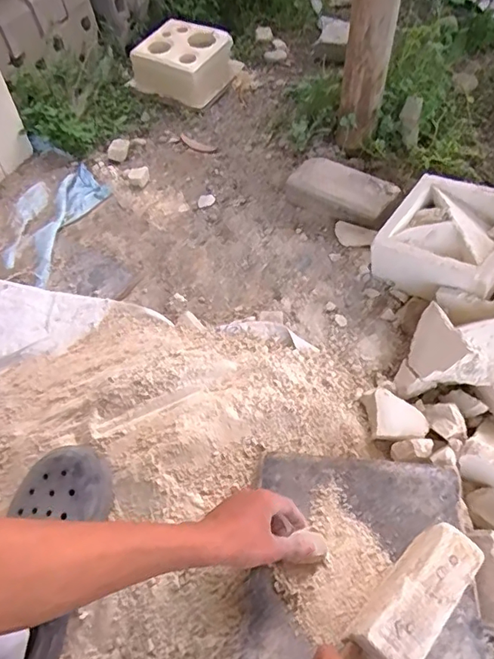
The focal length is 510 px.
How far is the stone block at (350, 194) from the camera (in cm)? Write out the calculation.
Endpoints: (290, 174), (392, 212)
Real size ≈ 22.0 cm
Size in the image = √((392 − 290)² + (212 − 174)²) = 109 px
Distance from the camera = focal length × real size / size in the image = 510 × 22.0 / 109 = 102.9 cm
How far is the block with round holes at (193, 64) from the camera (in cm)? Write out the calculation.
Endpoints: (133, 47), (233, 78)
Real size ≈ 28.6 cm
Size in the image = √((233 − 133)² + (78 − 47)²) = 105 px
Distance from the camera = focal length × real size / size in the image = 510 × 28.6 / 105 = 138.9 cm
